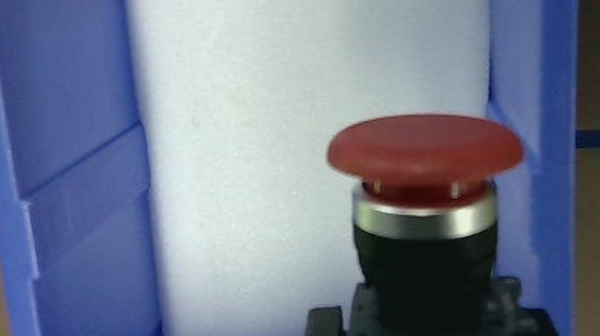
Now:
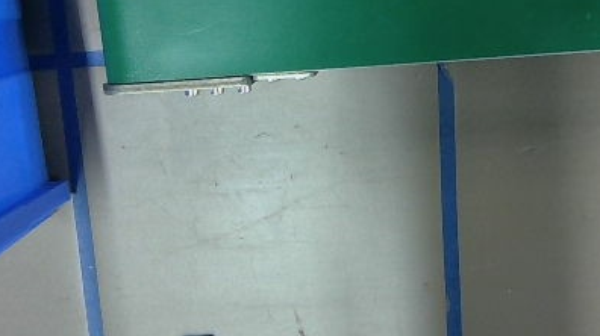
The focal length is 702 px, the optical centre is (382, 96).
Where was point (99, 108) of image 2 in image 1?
hidden
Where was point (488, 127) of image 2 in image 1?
out of view
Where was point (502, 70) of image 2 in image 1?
out of view
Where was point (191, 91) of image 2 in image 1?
out of view
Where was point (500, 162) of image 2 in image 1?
out of view
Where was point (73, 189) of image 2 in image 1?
hidden
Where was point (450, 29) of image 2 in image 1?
out of view
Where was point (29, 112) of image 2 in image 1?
hidden
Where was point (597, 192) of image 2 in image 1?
out of view
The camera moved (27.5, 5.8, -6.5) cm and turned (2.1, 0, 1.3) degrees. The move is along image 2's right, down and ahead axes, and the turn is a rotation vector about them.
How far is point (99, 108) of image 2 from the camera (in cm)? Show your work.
In image 1: hidden, so can't triangulate
Estimated depth ~ 44.7 cm
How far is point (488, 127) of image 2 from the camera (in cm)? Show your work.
In image 1: out of view, so can't triangulate
Estimated depth ~ 44.9 cm
